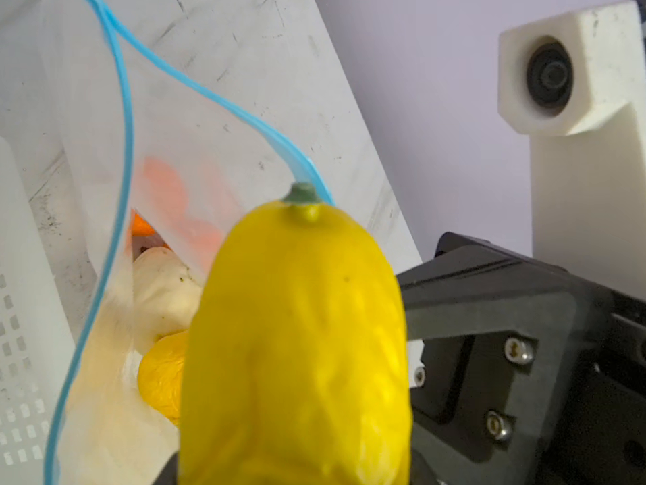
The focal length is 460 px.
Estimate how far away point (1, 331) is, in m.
0.240
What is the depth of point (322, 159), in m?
0.609
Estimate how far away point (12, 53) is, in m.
0.359
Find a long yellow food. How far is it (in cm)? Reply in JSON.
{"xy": [296, 406], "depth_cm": 6.7}
